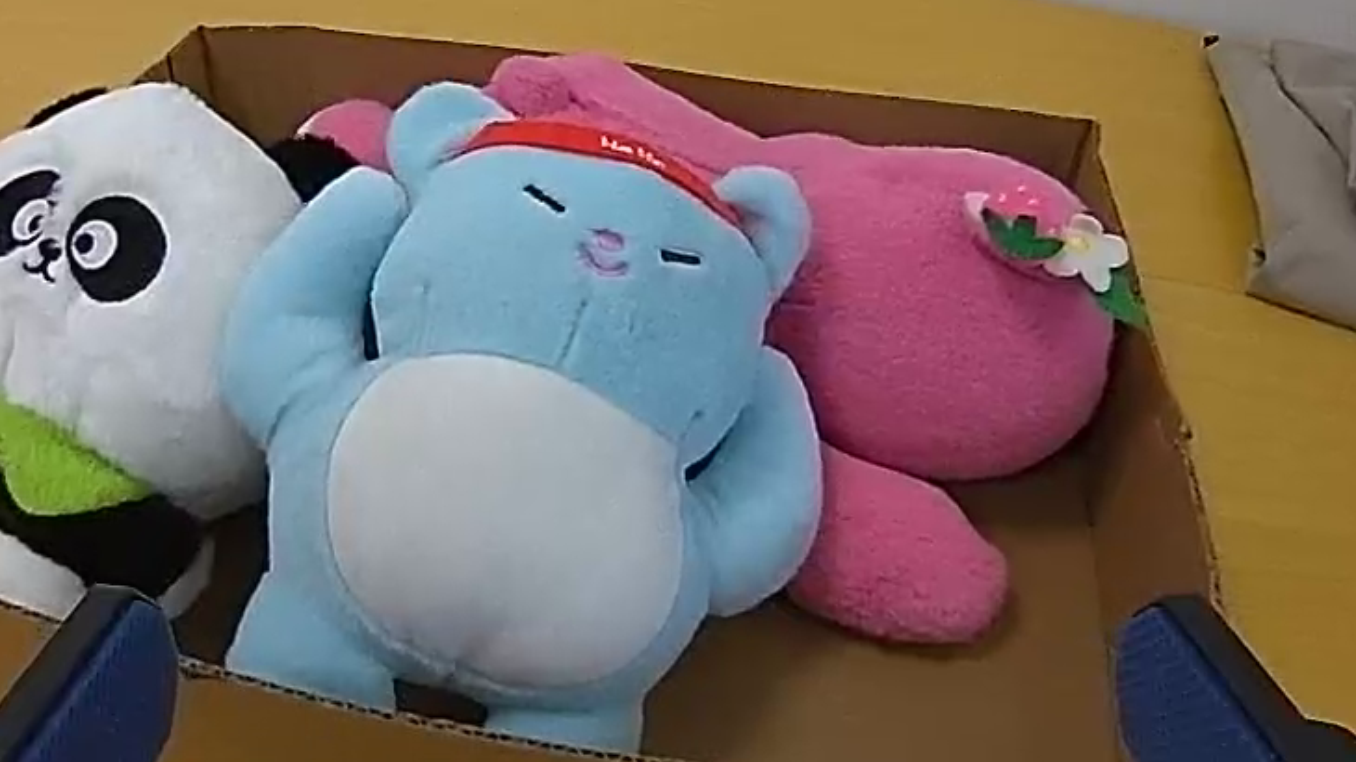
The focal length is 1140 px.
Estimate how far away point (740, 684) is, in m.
0.350
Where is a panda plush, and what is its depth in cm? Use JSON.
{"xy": [67, 454], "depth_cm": 31.2}
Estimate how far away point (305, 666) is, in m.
0.279
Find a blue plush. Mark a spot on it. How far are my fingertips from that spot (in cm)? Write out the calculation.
Where the fingertips would meet: pixel (654, 578), depth ≈ 12.9 cm
Blue plush: pixel (563, 461), depth ≈ 28.2 cm
Forward = object depth − fingertip depth = 28.2 − 12.9 = 15.3 cm
Right of the fingertips ≈ -2.1 cm
Down from the fingertips ≈ 1.3 cm
Distance = √(forward² + right² + down²) = √(15.3² + (-2.1)² + 1.3²) = 15.5 cm
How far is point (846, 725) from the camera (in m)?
0.339
